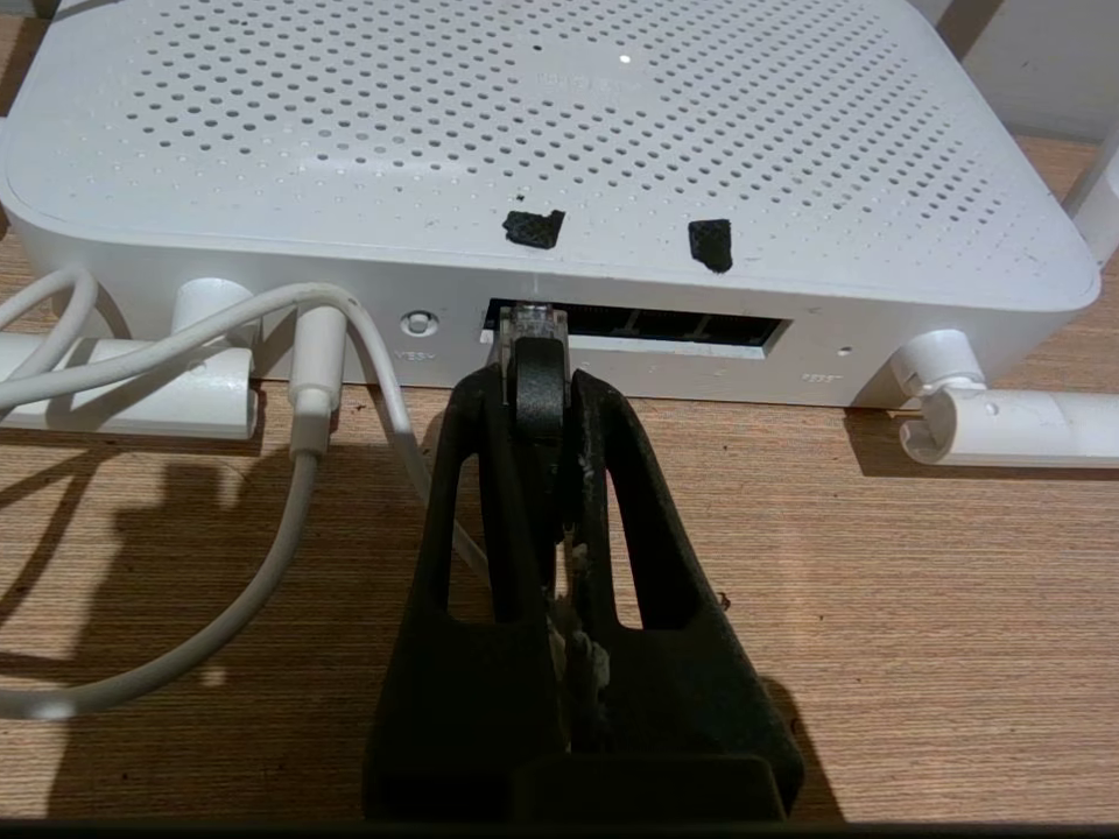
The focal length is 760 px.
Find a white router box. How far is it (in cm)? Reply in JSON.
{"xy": [265, 143], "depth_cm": 12.9}
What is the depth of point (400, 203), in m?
0.125
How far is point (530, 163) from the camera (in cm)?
13.5
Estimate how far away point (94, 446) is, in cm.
13.2
